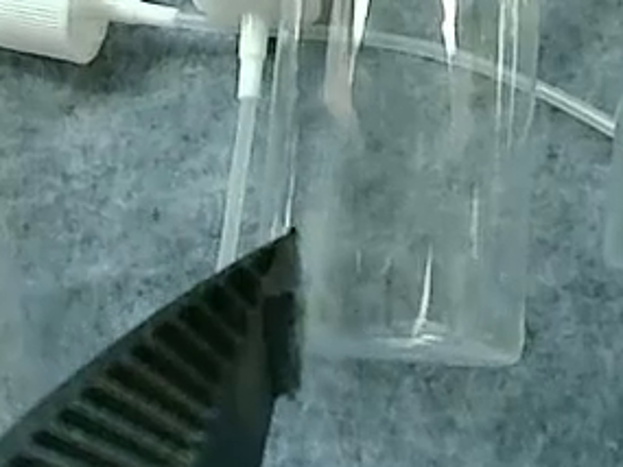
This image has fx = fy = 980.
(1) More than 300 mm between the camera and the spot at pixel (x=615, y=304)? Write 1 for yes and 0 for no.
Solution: 0
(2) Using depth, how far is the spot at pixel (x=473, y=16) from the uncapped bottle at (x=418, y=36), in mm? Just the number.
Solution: 11
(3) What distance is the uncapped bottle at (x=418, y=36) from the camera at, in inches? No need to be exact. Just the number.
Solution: 7
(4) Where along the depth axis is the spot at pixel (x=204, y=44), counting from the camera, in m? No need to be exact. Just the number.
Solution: 0.19
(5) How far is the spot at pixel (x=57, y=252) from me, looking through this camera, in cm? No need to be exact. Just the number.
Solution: 19
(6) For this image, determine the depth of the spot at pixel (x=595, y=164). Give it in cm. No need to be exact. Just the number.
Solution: 17
